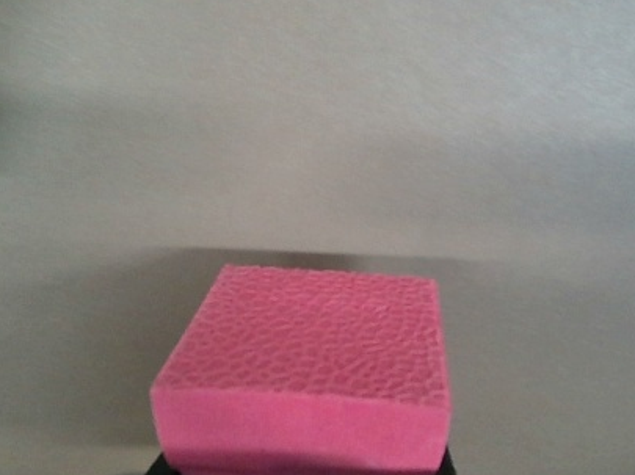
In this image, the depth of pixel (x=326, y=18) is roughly 7.7 inches.
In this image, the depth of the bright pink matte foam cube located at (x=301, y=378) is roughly 4.8 inches.
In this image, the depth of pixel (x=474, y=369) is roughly 8.9 inches.
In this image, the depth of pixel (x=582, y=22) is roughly 7.9 inches.
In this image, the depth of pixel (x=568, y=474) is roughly 9.4 inches.
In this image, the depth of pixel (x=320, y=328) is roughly 5.6 inches.
